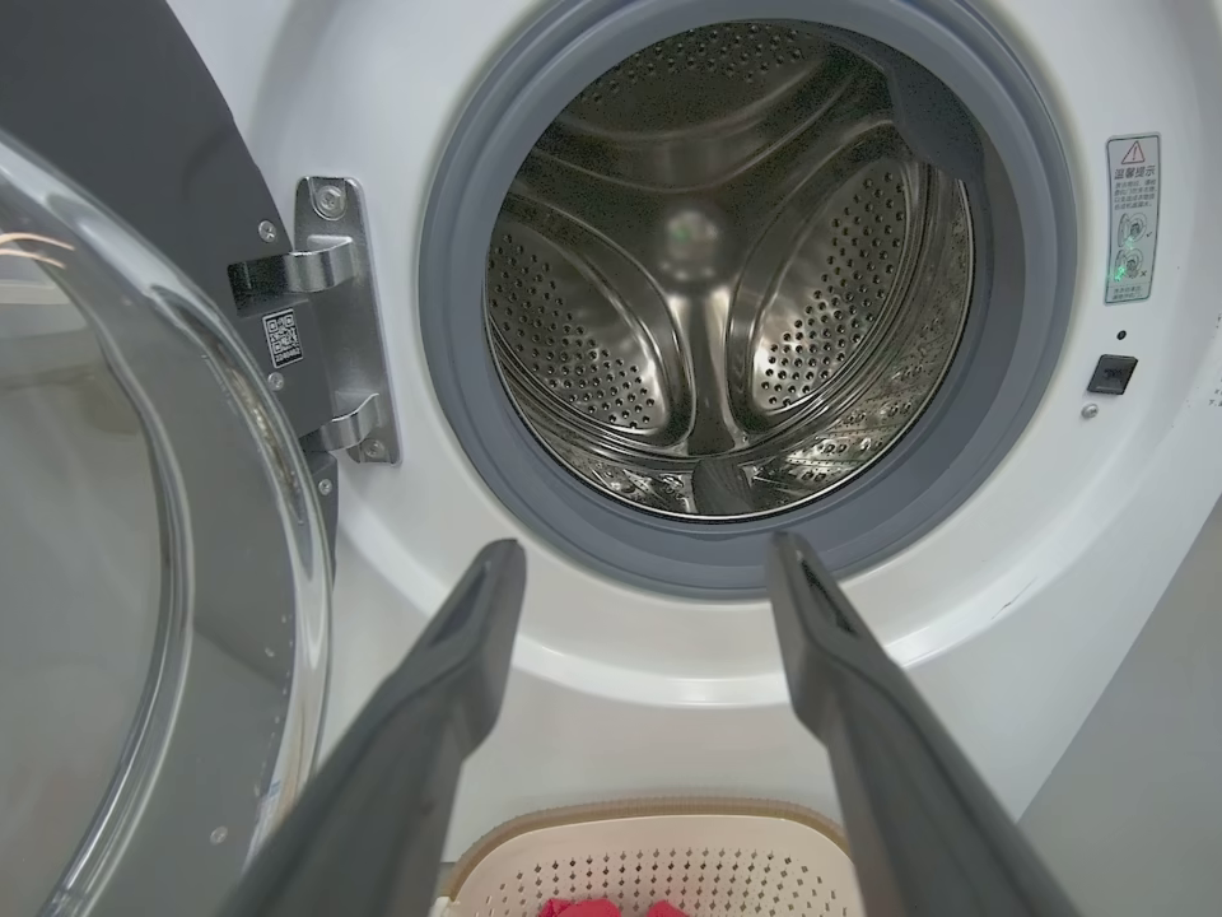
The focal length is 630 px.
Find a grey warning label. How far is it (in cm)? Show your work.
Position in the image: (1130, 150)
Endpoints: (1131, 301), (1134, 137)
Apparent size = sqrt((1134 - 1131)^2 + (301 - 137)^2) = 164 px
Actual size ≈ 7.7 cm
Distance from the camera = focal length * actual size / apparent size = 630 * 7.7 / 164 = 29.6 cm
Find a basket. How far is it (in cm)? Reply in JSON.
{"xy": [730, 857], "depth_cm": 44.7}
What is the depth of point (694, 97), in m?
0.489
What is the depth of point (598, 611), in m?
0.384
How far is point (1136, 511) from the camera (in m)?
0.351
